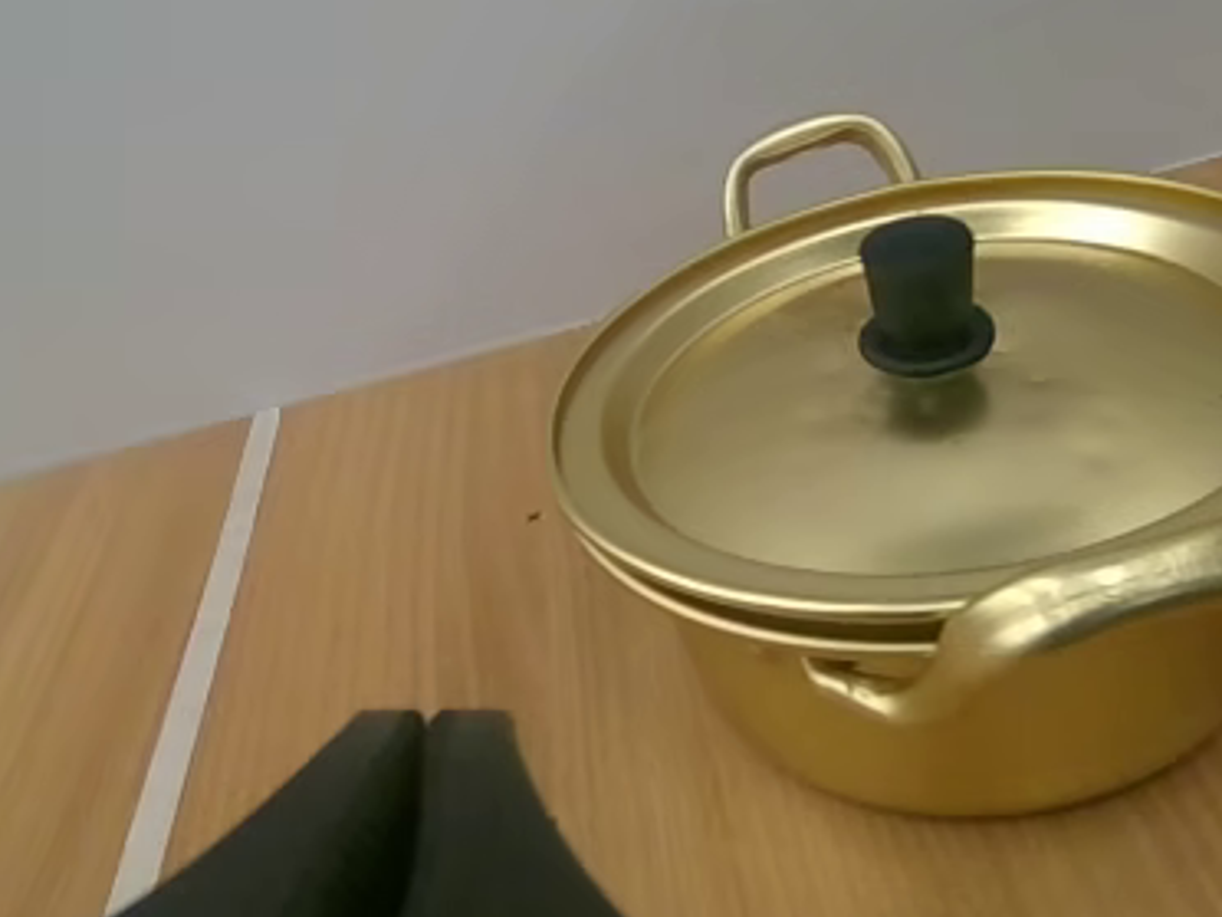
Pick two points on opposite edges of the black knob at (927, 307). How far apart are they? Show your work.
Actual span ~ 3.3 cm
Opposite edges: (927, 215), (927, 376)
Span in pixels = 376 - 215 = 161 px
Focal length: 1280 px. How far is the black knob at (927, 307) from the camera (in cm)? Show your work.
Distance from the camera = focal length * actual span / span in pixels = 1280 * 3.3 / 161 = 26.2 cm
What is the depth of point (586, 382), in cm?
30.6
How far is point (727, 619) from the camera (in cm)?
22.8
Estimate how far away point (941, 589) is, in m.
0.207
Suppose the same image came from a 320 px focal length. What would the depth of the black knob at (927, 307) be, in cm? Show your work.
Distance from the camera = focal length * actual span / span in pixels = 320 * 3.3 / 161 = 6.6 cm
